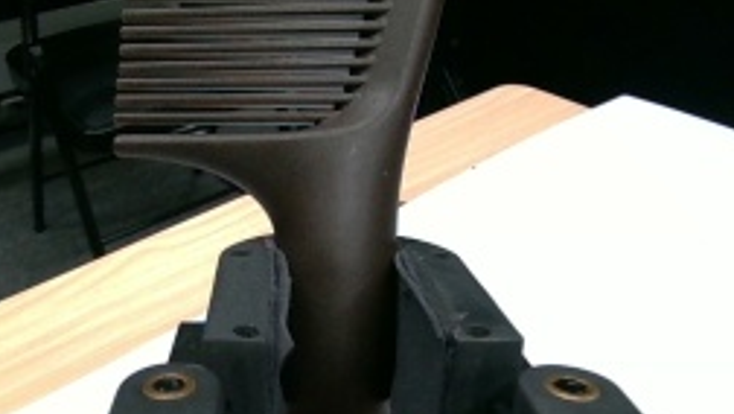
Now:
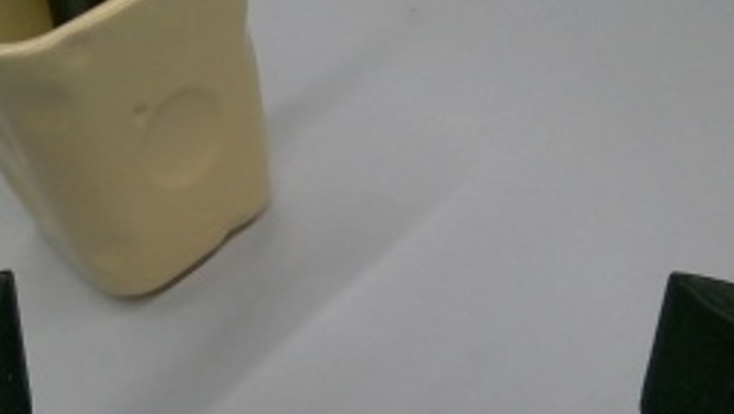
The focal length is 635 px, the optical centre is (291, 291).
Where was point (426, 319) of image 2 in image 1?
out of view
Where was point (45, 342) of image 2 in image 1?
out of view
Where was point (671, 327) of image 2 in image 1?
on the gripper
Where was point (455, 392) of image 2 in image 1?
out of view
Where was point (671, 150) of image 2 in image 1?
out of view
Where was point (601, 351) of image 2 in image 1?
out of view
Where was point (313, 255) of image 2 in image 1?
out of view
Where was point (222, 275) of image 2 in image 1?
out of view
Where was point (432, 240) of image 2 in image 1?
out of view
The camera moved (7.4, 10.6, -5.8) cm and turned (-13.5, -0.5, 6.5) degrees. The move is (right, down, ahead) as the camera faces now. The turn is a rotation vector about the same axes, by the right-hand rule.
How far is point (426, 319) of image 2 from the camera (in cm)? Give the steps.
Match in image 1: out of view, so can't triangulate
Depth by eye ≈ 22.1 cm
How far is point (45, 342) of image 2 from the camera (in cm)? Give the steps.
Match in image 1: out of view, so can't triangulate
Depth by eye ≈ 22.6 cm
